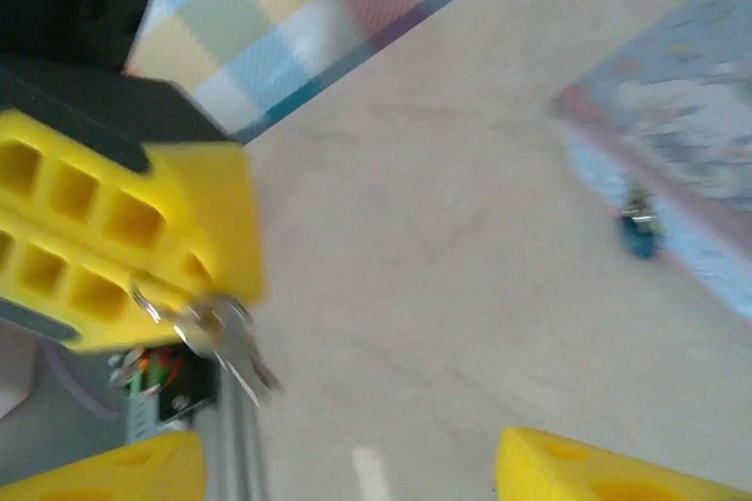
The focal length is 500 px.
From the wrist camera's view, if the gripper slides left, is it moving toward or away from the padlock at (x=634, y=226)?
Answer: away from
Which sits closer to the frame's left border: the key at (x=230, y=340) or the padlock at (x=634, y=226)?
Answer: the key
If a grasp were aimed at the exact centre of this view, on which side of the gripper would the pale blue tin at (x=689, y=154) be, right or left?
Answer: right
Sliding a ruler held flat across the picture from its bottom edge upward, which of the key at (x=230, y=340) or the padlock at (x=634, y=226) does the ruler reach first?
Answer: the key
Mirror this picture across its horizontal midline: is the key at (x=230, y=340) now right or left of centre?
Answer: left
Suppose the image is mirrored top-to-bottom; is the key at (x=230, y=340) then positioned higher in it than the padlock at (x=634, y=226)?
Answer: yes
